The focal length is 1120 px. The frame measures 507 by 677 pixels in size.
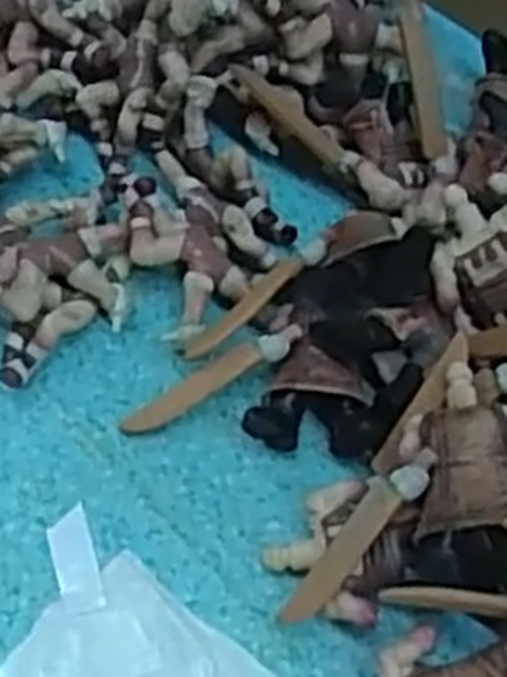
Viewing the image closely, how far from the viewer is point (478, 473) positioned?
0.922 ft

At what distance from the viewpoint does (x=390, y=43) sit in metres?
0.37

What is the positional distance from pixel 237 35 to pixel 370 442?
142 millimetres

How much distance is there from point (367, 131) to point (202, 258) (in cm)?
7.0

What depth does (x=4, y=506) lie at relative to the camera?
31.7cm

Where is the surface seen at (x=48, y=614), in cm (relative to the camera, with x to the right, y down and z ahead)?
(-5.5, 7.3, 30.1)

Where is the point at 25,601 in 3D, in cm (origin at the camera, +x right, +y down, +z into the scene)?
(-6.1, 7.0, 30.4)

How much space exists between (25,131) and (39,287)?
58 millimetres

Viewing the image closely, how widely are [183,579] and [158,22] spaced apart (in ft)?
0.59

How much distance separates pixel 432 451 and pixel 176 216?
0.12 metres

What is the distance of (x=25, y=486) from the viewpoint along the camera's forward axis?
320 mm

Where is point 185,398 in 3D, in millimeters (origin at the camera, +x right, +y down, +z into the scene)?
(-20, 17, 327)

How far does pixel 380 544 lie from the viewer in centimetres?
29.4

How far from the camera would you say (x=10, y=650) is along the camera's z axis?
0.30 m

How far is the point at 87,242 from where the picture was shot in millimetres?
335

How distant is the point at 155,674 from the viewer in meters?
0.29

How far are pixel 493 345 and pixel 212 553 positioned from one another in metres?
0.10

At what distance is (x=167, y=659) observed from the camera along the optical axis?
0.29 meters
